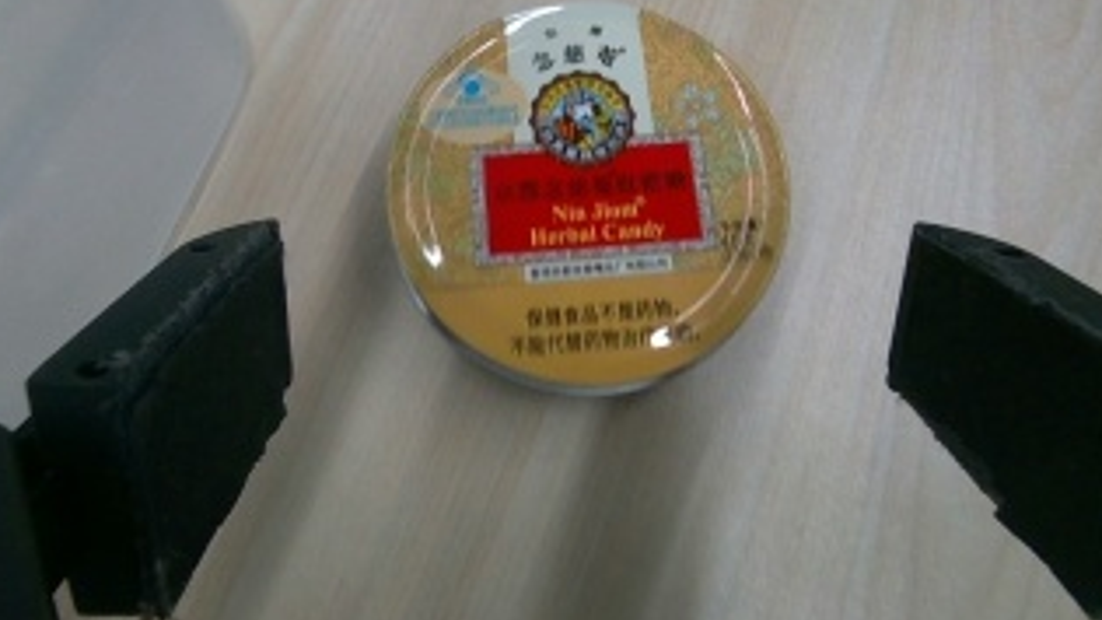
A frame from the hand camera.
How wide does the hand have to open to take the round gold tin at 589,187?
Roughly 6.8 centimetres.

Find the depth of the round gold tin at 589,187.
Depth: 13.2 centimetres.

